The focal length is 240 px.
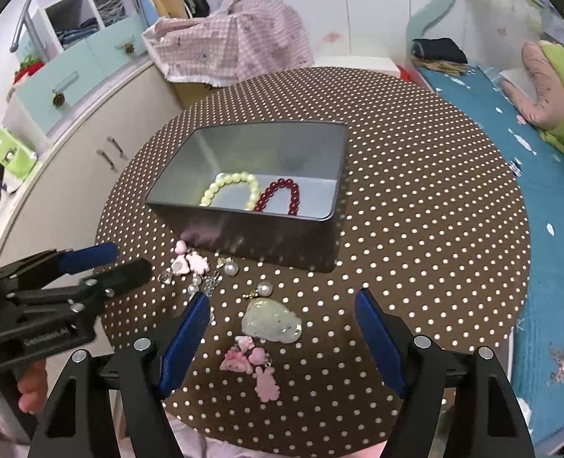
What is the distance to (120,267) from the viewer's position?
4.96 inches

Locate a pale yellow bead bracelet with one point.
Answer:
[230,188]

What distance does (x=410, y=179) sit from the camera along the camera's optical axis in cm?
21.0

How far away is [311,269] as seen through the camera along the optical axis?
178 mm

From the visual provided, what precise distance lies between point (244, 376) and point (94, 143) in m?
0.899

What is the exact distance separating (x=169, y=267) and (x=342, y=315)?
16.0 cm

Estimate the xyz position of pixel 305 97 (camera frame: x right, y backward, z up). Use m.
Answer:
(0.037, -0.333, 0.206)

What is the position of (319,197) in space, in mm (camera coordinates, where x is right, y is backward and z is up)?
(34, -215, 28)

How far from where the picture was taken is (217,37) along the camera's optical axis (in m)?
0.682

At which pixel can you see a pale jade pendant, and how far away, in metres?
(272,321), 0.154 metres

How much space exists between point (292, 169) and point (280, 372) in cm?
17.7

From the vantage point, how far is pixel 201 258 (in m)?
0.202

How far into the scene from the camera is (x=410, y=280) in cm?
16.0

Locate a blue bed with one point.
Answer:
[555,195]

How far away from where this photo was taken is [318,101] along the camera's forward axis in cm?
31.7

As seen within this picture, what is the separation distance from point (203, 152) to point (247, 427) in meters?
0.245

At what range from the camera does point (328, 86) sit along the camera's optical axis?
13.60 inches

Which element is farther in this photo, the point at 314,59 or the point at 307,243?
the point at 314,59

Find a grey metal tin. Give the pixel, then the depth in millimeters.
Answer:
(253, 238), 161 millimeters

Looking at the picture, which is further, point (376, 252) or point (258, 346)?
point (376, 252)

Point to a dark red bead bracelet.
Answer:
[282,193]

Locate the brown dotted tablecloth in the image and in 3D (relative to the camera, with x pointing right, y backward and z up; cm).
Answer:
(419, 219), at (12.0, -18.5, 0.9)

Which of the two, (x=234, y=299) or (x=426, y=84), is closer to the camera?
(x=234, y=299)
